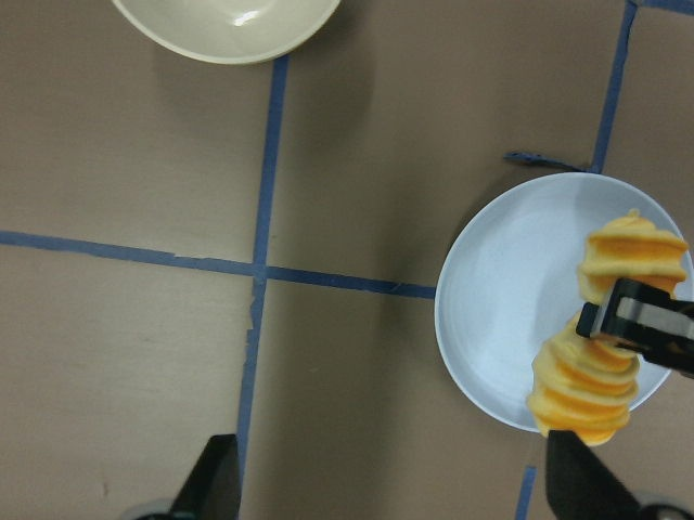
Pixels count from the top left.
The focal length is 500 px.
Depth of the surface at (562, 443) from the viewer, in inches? 5.3 inches
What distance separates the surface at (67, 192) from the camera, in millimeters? 398 millimeters
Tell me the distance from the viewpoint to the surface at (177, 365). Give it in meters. 0.425 meters
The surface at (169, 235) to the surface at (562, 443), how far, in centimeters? 34.6 centimeters
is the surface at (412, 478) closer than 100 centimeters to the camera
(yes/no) Yes
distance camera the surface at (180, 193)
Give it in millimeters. 400 millimeters
